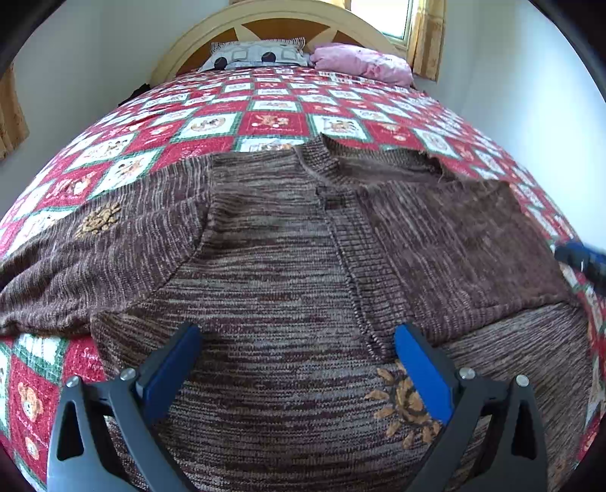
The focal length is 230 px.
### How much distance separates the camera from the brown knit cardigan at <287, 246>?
Approx. 0.14 m

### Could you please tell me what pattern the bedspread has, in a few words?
Red and white checked squares with small pictures

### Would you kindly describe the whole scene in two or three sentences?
A brown knitted garment is spread out on a bed covered with a red and white patterned bedspread, with one sleeve folded across its front. Pillows rest against a curved headboard at the far end, near a curtained window. Dark gripper jaws with blue pads reach in from the bottom of the view.

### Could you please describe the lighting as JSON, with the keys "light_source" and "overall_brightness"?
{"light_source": "daylight from a window", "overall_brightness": "bright"}

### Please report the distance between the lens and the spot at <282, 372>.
Approx. 0.10 m

